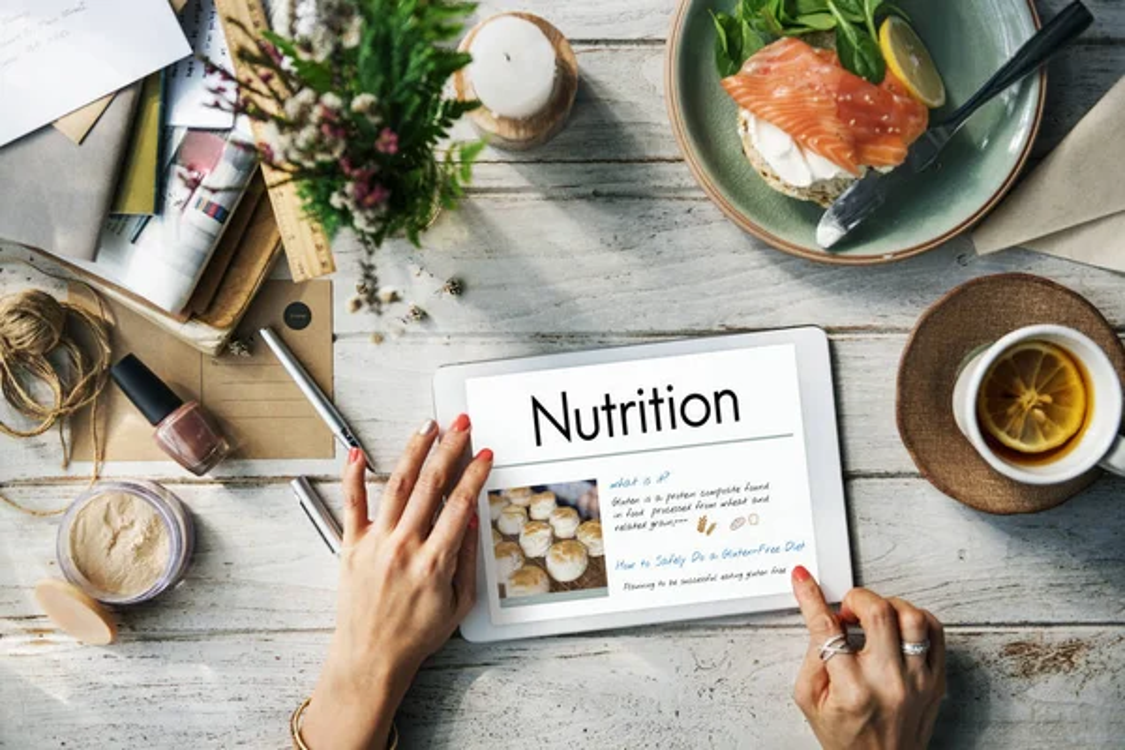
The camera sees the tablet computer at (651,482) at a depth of 674mm.
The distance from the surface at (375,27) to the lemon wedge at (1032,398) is 350mm.
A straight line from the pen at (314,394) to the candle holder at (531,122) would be 176mm long.
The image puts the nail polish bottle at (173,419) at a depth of 654mm.
